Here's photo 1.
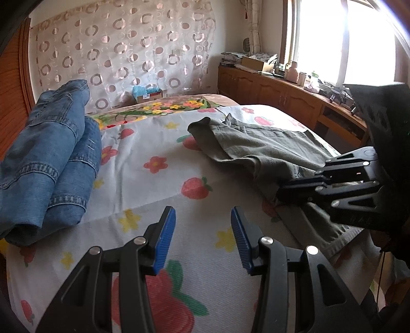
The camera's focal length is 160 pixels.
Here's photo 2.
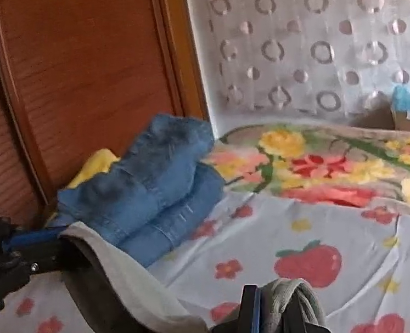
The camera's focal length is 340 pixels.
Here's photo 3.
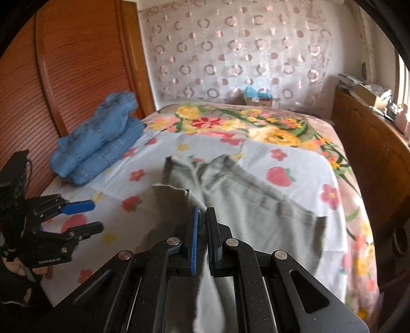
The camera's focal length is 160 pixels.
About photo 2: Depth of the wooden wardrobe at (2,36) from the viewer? Roughly 2.6 feet from the viewpoint.
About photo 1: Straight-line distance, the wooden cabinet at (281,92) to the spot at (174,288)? Looks like 5.2 feet.
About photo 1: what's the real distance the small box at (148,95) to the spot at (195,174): ~5.6 feet
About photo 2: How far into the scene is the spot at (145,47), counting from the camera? About 4.1 feet from the camera.
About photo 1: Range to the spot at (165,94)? Its depth is about 5.8 feet.
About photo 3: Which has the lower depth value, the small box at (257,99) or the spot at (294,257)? The spot at (294,257), it seems.
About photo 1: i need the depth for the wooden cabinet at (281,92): It's about 4.0 feet away.
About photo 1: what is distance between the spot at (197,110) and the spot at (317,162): I get 0.9 feet.
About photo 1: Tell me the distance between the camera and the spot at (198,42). Estimated at 4.8 feet.
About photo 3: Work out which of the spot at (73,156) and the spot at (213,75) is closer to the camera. It's the spot at (73,156).
